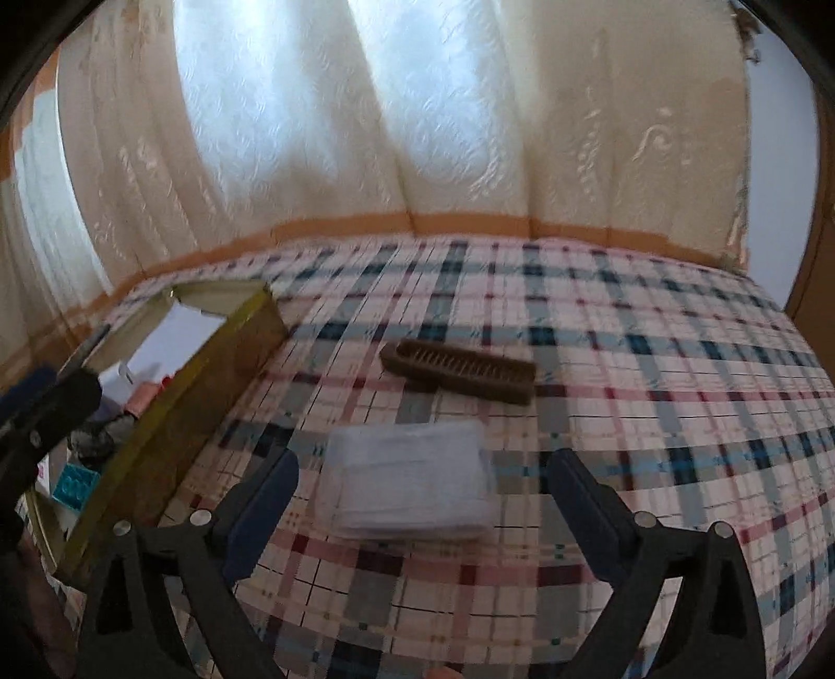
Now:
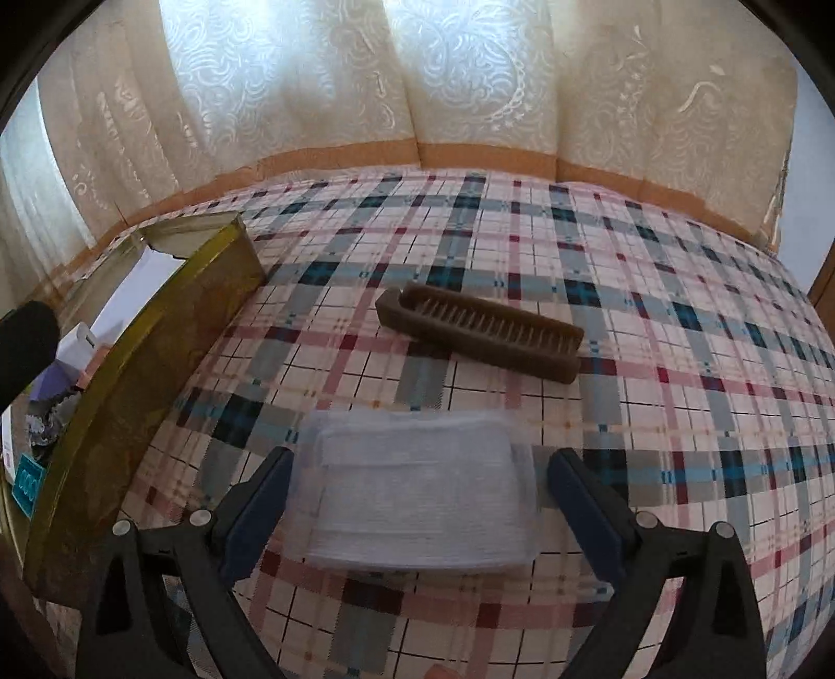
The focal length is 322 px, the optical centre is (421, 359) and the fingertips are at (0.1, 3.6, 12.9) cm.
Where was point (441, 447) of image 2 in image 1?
[428, 448]
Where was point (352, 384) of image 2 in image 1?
[363, 413]
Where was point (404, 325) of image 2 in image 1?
[400, 369]
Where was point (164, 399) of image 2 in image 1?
[208, 427]
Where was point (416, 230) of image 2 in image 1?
[410, 294]
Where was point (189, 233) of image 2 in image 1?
[221, 293]
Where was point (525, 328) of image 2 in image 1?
[491, 367]
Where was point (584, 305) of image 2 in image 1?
[542, 345]
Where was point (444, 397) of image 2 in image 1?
[431, 419]
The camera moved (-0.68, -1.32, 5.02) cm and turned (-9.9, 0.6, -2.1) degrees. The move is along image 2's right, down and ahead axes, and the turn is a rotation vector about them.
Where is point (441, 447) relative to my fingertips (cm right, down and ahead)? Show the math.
In image 1: (428, 448)
Lens distortion: small
Corrected for the turn = (428, 448) rotated by (9.9, -0.6, 2.1) degrees = (422, 390)
Shift in y = 390 - 447 = -57 px
Pixels from centre = 390 - 359 = 31 px
Depth = (focal length * move down - pixels from centre * move ahead) / shift = (322 * (-1.32) - 31 * 5.02) / (-57) = (-425.04 - 155.62) / (-57) = -580.66 / (-57) = 10.2 cm
Right of the camera = (x - centre x) * depth / focal length = (441 - 421) * 10.2 / 322 = 0.6 cm
Down from the camera = (y - centre y) * depth / focal length = (447 - 359) * 10.2 / 322 = 2.8 cm
Offset = (right, down, depth) - fingertips = (0.6, 2.8, 10.2) - (0.1, 3.6, 12.9) = (0.5, -0.8, -2.7) cm
Would the fingertips close on that exact spot? maybe
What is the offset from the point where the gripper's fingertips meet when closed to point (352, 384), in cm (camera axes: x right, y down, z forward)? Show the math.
In image 1: (363, 413)
Lens distortion: small
Corrected for the turn = (363, 413) rotated by (9.9, -0.6, 2.1) degrees = (359, 355)
Shift in y = 355 - 384 = -29 px
Pixels from centre = 355 - 359 = -4 px
Depth = (focal length * move down - pixels from centre * move ahead) / shift = (322 * (-1.32) - (-4) * 5.02) / (-29) = (-425.04 - (-20.08)) / (-29) = -404.96 / (-29) = 14.0 cm
Right of the camera = (x - centre x) * depth / focal length = (352 - 421) * 14.0 / 322 = -3.0 cm
Down from the camera = (y - centre y) * depth / focal length = (384 - 359) * 14.0 / 322 = 1.1 cm
Offset = (right, down, depth) - fingertips = (-3.0, 1.1, 14.0) - (0.1, 3.6, 12.9) = (-3.1, -2.5, 1.1) cm
Would the fingertips close on that exact spot? no
